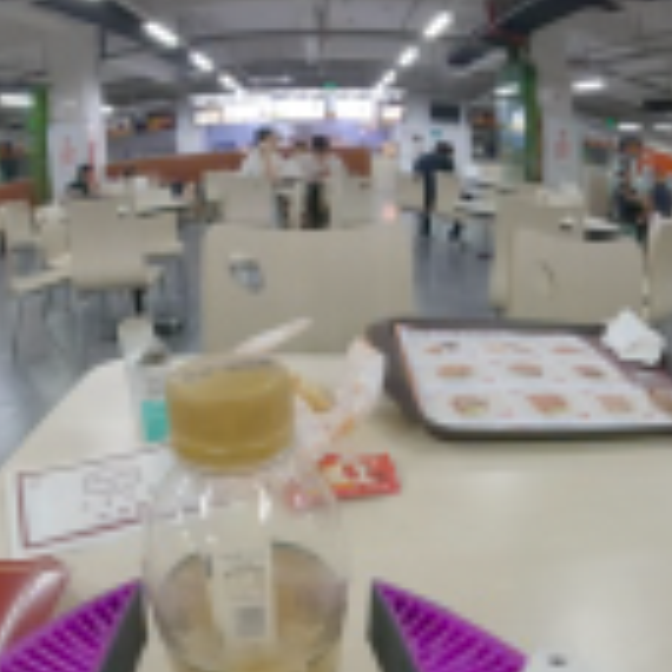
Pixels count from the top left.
Operator: I need to know which is nearer the camera, the tabletop at column 604, row 539 or the surface at column 627, row 598.
Robot: the surface at column 627, row 598
Operator: distance the paper sheet at column 97, row 492 and the tray at column 545, row 380
Give it in m.
Robot: 0.463 m
Operator: Depth order question: does the tray at column 545, row 380 come after the paper sheet at column 97, row 492 going away from the camera? (Y/N)
Robot: Y
Operator: Give me the depth of the surface at column 291, row 586. Give it in m.
Robot: 0.112 m
Operator: What's the range from the camera to the surface at column 221, row 79? Give it in m.
Robot: 6.873 m
Operator: How far off is the surface at column 103, row 226 from whoever took this picture? Give it in m.
Robot: 1.995 m
Operator: Estimate the true distance between the surface at column 291, row 586 and the tabletop at column 604, row 539. Give it in m.
Robot: 0.294 m
Operator: From the surface at column 627, row 598, how far is the surface at column 368, row 462? Give it in m.
Robot: 0.222 m
